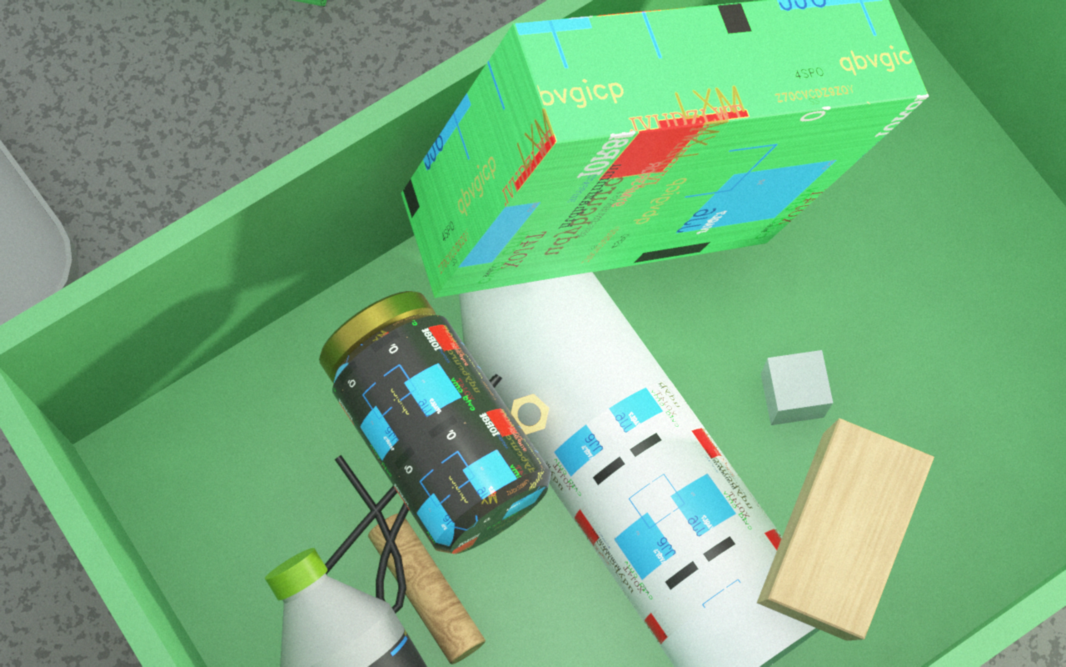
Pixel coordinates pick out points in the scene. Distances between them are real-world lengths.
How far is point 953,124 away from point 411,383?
0.407 meters

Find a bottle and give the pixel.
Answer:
(635, 469)

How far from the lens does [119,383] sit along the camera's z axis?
1004 millimetres

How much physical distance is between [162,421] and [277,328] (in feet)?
0.281

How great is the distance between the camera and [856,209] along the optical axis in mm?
1089

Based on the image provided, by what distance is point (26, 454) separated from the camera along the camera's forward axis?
868mm

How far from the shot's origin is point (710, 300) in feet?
3.513

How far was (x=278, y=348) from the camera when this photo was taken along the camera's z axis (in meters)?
1.060

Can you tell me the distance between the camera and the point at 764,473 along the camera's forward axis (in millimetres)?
1038

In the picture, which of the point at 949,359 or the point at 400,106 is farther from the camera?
the point at 949,359

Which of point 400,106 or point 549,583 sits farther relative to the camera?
point 549,583

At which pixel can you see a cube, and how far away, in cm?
(796, 388), 102.1 cm

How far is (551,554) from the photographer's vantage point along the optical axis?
3.356ft

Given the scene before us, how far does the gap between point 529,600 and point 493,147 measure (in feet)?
0.935

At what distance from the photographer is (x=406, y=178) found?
100.0cm

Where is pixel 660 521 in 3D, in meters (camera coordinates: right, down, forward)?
(0.067, 0.098, 0.942)

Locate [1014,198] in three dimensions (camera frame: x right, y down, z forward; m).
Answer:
(0.293, -0.082, 1.092)

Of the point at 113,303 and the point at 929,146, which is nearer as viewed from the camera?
the point at 113,303

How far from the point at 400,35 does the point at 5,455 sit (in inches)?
13.82
